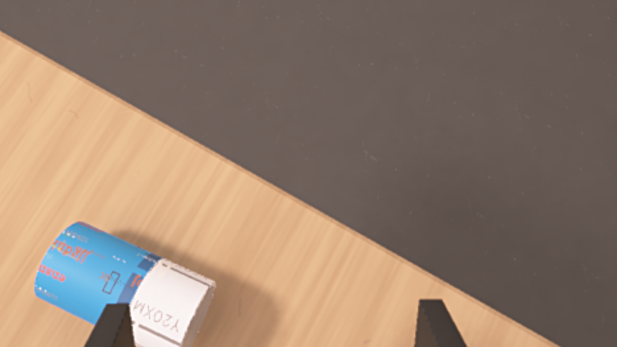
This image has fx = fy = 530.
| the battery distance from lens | 7.7 inches |
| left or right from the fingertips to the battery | left |
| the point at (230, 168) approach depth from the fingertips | 4.3 inches |
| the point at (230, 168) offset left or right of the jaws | 0.8 inches to the left |
